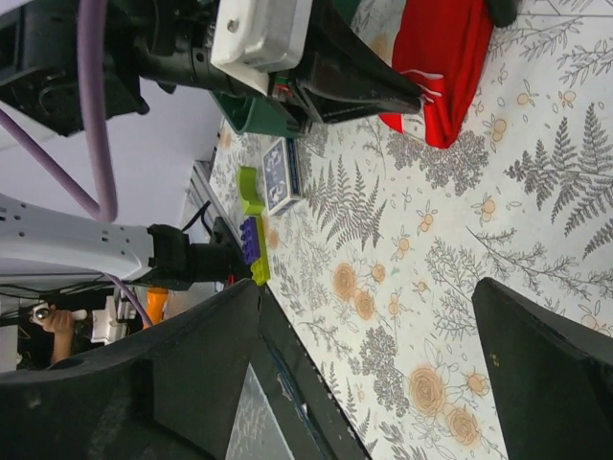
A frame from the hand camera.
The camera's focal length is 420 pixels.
Along the gripper's pointing direction, how far is the fingertip plane from the red cloth seen at (x=444, y=29), in inches? Just the number.
10

If you want to line up with the red cloth seen at (x=444, y=29), is it a left or a right move?
right

